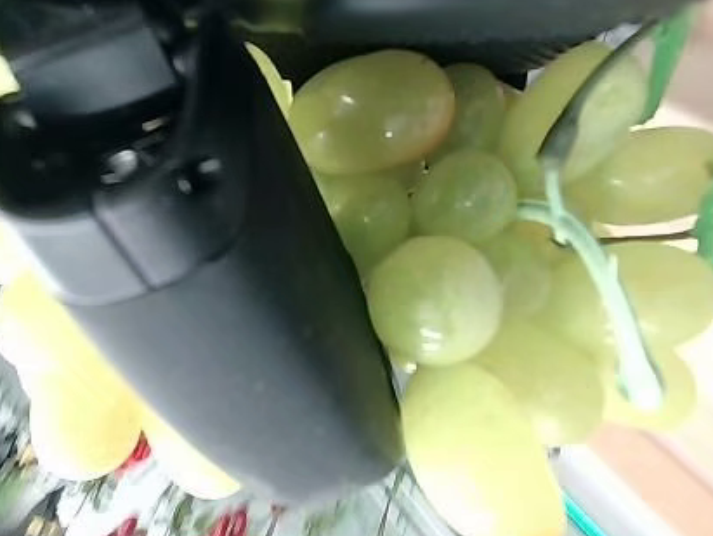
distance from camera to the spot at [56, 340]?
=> 9 centimeters.
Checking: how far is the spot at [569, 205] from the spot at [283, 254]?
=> 7 centimeters.
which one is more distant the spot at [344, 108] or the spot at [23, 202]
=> The spot at [344, 108].
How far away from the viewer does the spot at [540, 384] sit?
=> 10 centimeters.
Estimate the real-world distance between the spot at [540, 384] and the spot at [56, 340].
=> 9 centimeters.
